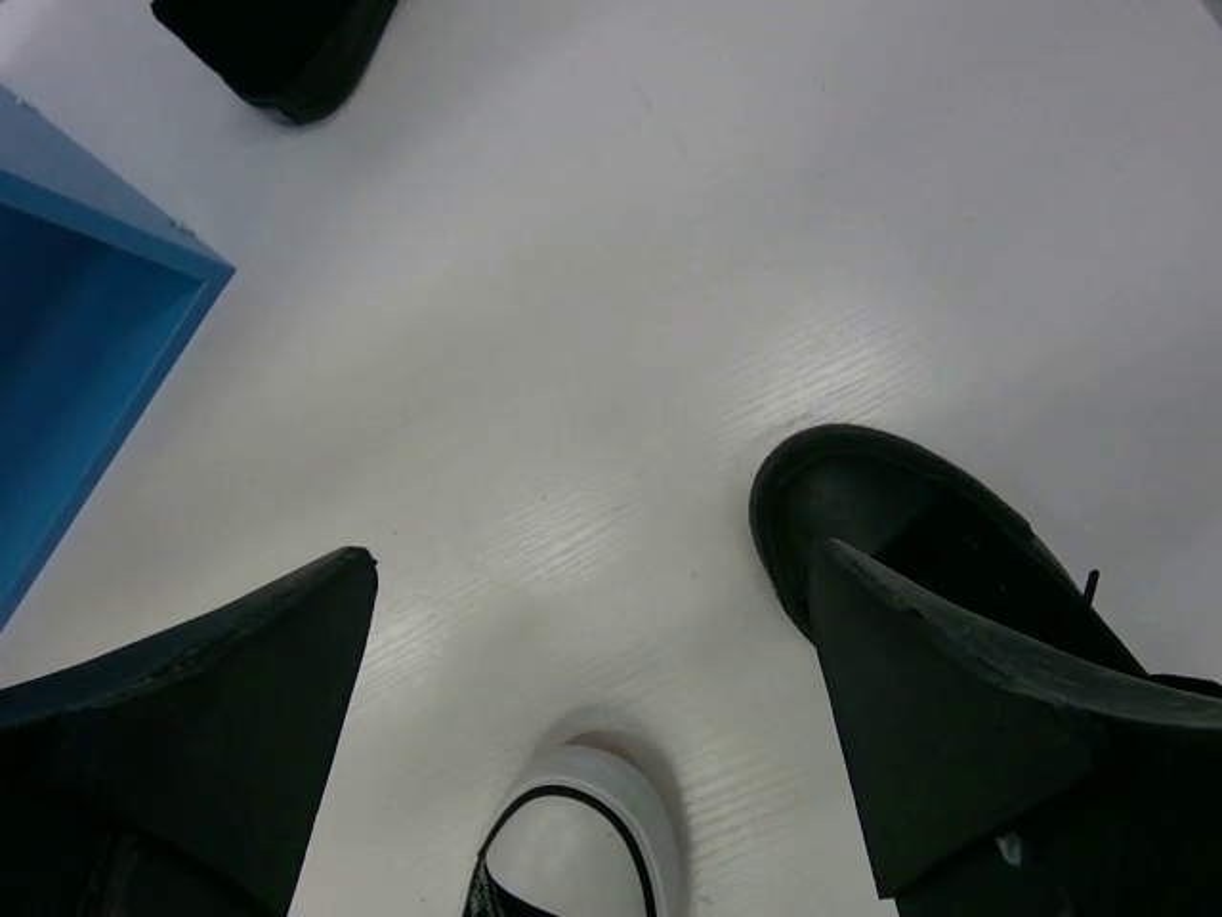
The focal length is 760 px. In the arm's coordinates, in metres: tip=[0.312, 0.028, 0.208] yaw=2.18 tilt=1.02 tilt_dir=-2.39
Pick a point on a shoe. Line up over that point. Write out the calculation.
Shoe: at (583, 841)
Where the gripper would land: (701, 561)
Gap right in the image ~ -0.044 m
Gap up in the image ~ -0.105 m
Image right, in the arm's axes = (cos(yaw), sin(yaw)) = (cos(2.18), sin(2.18)) = (-0.572, 0.820)
Image up, in the arm's axes = (-sin(yaw), cos(yaw)) = (-0.820, -0.572)
Move = gap right * image right + gap up * image up = -0.044 * (-0.572, 0.820) + (-0.105) * (-0.820, -0.572) = (0.111, 0.024) m
Target = tip + move = (0.312, 0.028) + (0.111, 0.024) = (0.423, 0.052) m
Length of the move = sqrt(0.111**2 + 0.024**2) = 0.114 m
Lined up already (within 0.02 m)? 0.114 >= 0.02, so no
